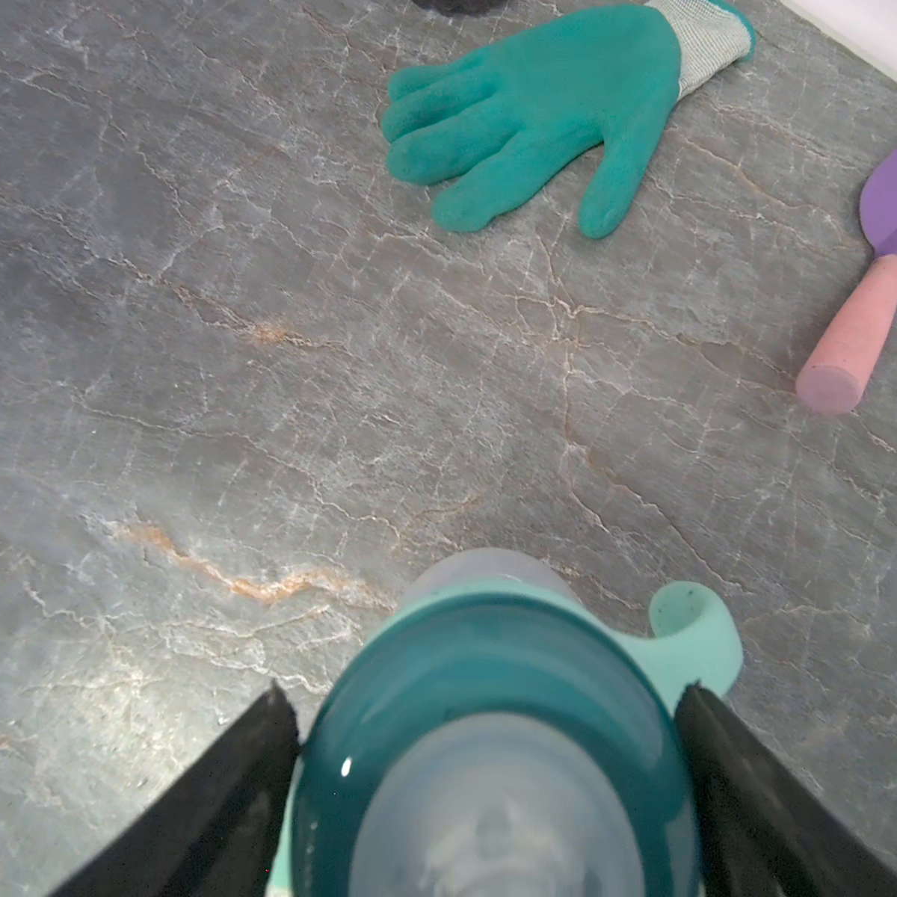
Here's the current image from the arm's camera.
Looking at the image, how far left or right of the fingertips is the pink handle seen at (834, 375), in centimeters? Roughly 15.1 centimeters to the right.
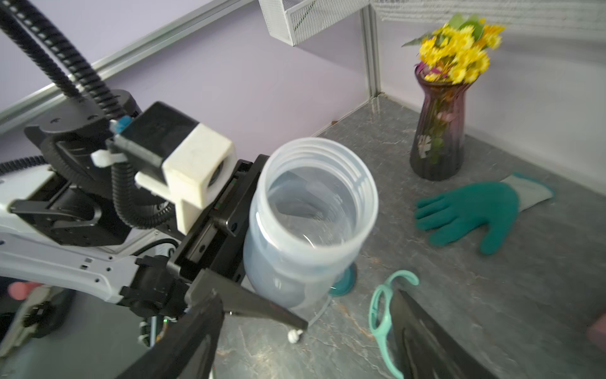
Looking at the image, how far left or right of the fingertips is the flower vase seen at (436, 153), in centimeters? Roughly 25.8 centimeters to the right.
